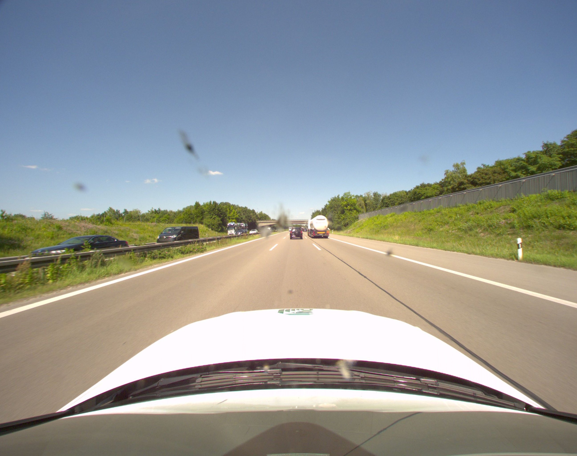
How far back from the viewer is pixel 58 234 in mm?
28285

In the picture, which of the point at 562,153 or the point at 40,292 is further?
the point at 562,153

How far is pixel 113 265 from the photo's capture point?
315 inches

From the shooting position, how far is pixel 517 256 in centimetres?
998

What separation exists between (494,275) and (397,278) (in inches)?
125

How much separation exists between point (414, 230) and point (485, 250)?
50.8 feet

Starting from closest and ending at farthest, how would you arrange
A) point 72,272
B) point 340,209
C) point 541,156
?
point 72,272 → point 541,156 → point 340,209

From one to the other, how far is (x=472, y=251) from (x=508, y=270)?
5.79m

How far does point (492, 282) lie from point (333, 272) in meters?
4.32

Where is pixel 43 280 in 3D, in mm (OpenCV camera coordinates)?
(-6797, 1459, 5894)

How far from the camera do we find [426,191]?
64.8 metres

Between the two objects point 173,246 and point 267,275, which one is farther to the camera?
point 173,246

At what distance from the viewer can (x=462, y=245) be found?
53.4 feet

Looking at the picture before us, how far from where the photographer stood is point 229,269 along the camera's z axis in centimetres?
816

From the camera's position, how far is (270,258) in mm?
11090

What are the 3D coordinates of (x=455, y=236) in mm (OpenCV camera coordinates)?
(13763, 831, 18206)

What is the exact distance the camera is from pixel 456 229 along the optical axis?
1980 centimetres

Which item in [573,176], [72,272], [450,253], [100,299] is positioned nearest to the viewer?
[100,299]

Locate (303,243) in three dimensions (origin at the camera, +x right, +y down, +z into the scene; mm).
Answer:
(1153, 1653, 22161)

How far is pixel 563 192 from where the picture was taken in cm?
1485

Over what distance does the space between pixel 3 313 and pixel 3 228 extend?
109ft

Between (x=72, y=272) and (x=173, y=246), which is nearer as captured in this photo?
(x=72, y=272)

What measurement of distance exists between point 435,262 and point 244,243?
1815 cm
